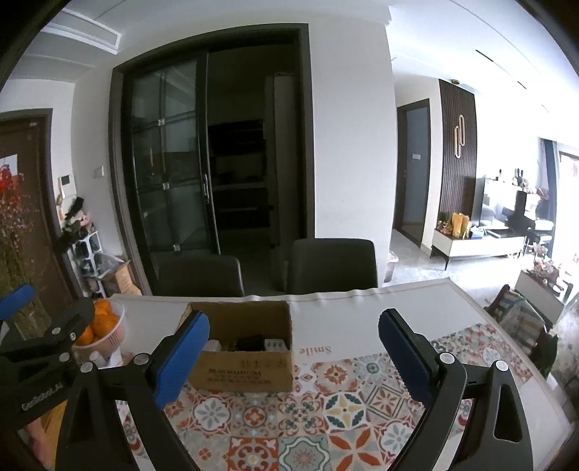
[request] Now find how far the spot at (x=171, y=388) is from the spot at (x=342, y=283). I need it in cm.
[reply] 88.6 cm
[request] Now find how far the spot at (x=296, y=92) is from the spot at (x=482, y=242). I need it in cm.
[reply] 272.4 cm
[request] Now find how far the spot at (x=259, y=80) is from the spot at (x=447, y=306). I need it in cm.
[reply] 281.4 cm
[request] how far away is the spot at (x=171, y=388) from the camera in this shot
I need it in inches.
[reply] 2.7 in
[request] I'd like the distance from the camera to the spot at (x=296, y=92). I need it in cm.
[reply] 136.1 cm
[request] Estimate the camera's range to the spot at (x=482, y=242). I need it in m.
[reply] 2.091 m
